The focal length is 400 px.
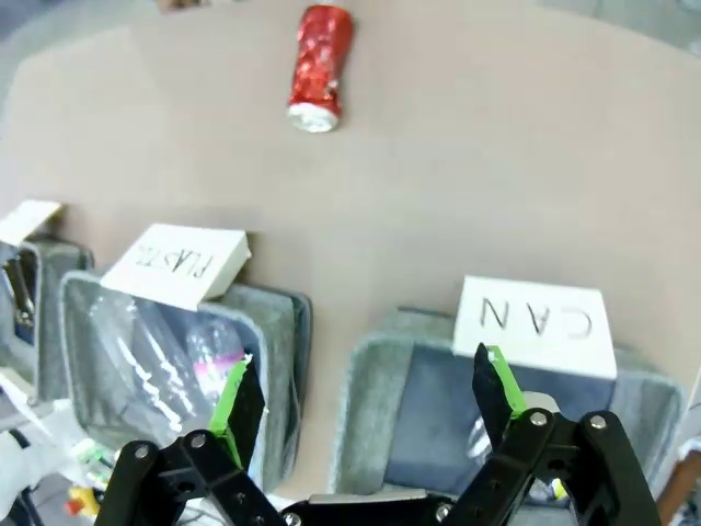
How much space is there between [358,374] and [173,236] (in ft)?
0.783

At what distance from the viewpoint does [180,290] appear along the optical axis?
1.099ft

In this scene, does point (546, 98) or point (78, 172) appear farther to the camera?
point (78, 172)

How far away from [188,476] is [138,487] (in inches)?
0.60

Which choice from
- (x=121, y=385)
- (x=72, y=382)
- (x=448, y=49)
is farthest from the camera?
(x=121, y=385)

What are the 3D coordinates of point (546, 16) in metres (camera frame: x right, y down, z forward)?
(0.206, -0.265, 0.326)

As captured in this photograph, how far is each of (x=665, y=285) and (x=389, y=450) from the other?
12.96 inches

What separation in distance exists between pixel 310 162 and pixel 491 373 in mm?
322

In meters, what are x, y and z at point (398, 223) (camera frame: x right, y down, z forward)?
(0.046, -0.044, 0.380)

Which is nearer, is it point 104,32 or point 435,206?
point 435,206

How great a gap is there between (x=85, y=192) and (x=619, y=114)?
677 millimetres

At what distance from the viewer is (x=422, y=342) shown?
28.1 centimetres

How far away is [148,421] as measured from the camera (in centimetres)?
45.3

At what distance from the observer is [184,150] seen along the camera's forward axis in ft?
1.440

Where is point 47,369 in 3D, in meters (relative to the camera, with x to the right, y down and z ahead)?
(-0.400, 0.133, 0.413)

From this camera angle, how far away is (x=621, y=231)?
323 millimetres

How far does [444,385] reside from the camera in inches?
14.43

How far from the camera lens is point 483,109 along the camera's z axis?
352 mm

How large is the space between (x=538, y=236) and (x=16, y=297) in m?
0.732

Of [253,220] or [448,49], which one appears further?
[253,220]

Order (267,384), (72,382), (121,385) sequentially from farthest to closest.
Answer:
(121,385)
(72,382)
(267,384)

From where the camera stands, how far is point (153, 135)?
45.1 centimetres

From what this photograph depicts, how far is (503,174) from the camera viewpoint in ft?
1.154
